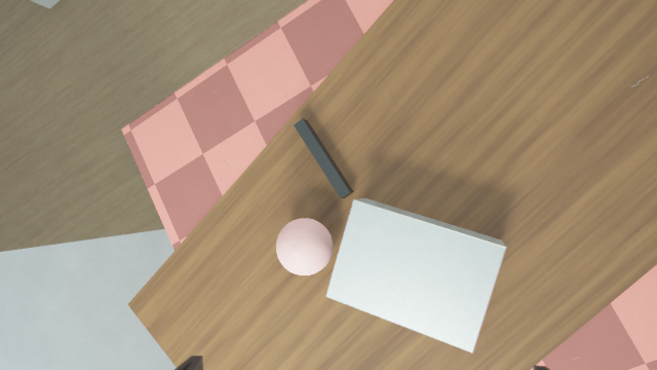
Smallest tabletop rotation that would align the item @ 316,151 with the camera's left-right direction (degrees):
56°
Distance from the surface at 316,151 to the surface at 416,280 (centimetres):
12 centimetres
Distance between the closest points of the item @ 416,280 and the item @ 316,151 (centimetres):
1 centimetre
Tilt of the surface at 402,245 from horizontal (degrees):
0°
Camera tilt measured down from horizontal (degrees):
73°
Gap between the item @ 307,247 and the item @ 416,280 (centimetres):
1 centimetre
